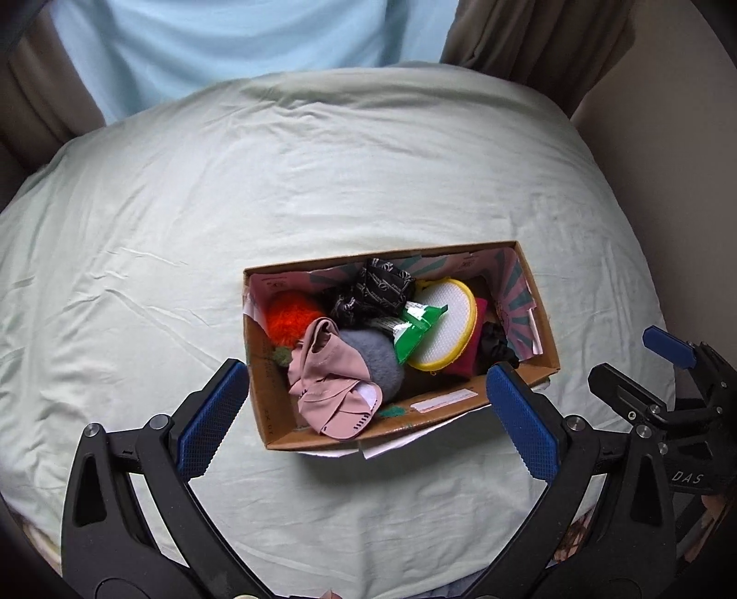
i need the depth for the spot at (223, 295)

33.6 cm

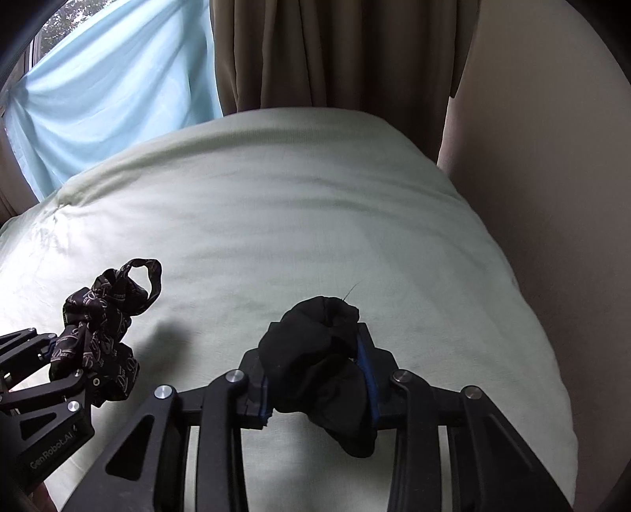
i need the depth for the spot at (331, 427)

7.5 cm

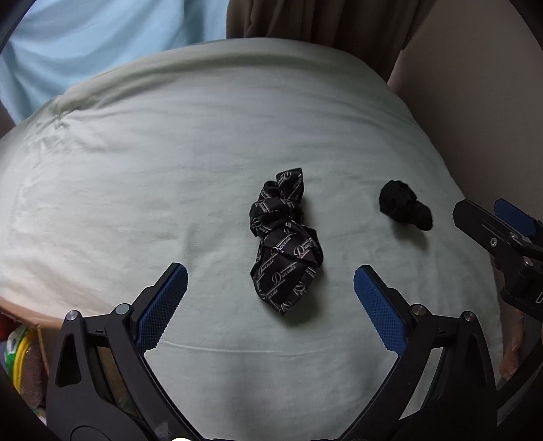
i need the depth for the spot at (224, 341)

14.0 cm

